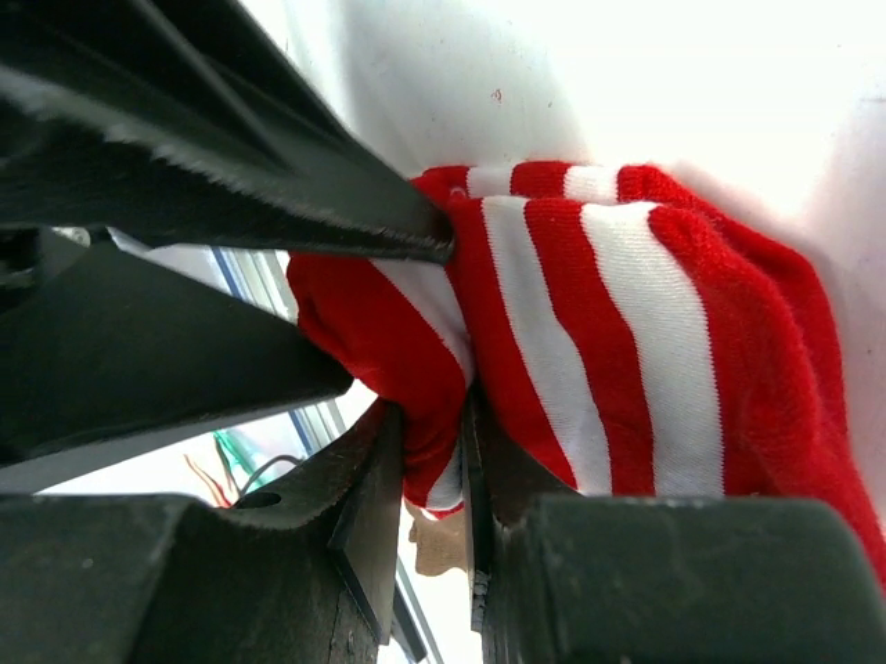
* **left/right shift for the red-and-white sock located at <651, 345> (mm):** right 38
